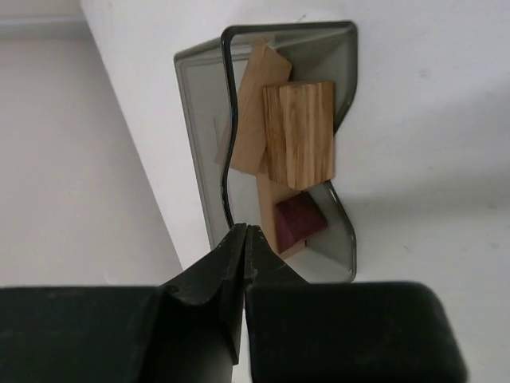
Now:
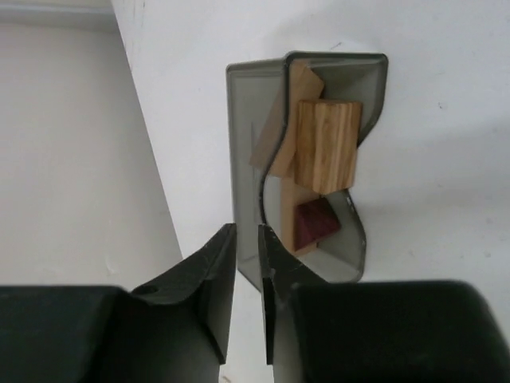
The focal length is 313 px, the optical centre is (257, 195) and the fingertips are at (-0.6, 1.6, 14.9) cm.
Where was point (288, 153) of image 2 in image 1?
[258, 147]
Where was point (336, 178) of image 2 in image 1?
[313, 170]
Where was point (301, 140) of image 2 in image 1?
[270, 131]
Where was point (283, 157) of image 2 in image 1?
[251, 152]
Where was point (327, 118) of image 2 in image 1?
[294, 103]
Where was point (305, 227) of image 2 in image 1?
[287, 226]
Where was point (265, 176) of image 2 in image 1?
[226, 173]
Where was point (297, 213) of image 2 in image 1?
[277, 212]
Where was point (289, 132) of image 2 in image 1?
[255, 123]
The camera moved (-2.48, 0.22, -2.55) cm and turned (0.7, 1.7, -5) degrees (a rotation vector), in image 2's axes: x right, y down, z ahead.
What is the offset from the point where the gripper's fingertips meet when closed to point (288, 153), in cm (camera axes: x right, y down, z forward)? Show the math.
In image 1: (258, 147)
Lens distortion: small
Corrected for the turn = (258, 147) rotated by (-0.7, -1.7, 5) degrees = (253, 151)
Disparity in x = 253 - 288 = -35 px
Pixels from centre = 253 - 257 = -4 px
Depth = (focal length · move right - pixels from centre · move ahead) / disparity = (313 · (-2.48) - (-4) · (-2.55)) / (-35) = (-776.24 - 10.2) / (-35) = -786.44 / (-35) = 22.5 cm
Right of the camera = (x - centre x) · depth / focal length = (288 - 257) · 22.5 / 313 = 2.2 cm
Down from the camera = (y - centre y) · depth / focal length = (153 - 195) · 22.5 / 313 = -3.0 cm
From the fingertips = (right, down, depth) - fingertips = (2.2, -3.0, 22.5) - (-0.6, 1.6, 14.9) = (2.8, -4.6, 7.6) cm
Between the fingers? no
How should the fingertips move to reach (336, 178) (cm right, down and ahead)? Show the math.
In image 1: (313, 170)
Lens distortion: small
Corrected for the turn = (313, 170) rotated by (-0.7, -1.7, 5) degrees = (305, 178)
Disparity in x = 305 - 336 = -31 px
Pixels from centre = 305 - 257 = 48 px
Depth = (focal length · move right - pixels from centre · move ahead) / disparity = (313 · (-2.48) - 48 · (-2.55)) / (-31) = (-776.24 - (-122.4)) / (-31) = -653.84 / (-31) = 21.1 cm
Right of the camera = (x - centre x) · depth / focal length = (336 - 257) · 21.1 / 313 = 5.3 cm
Down from the camera = (y - centre y) · depth / focal length = (178 - 195) · 21.1 / 313 = -1.1 cm
From the fingertips = (right, down, depth) - fingertips = (5.3, -1.1, 21.1) - (-0.6, 1.6, 14.9) = (5.9, -2.7, 6.2) cm
Between the fingers? no
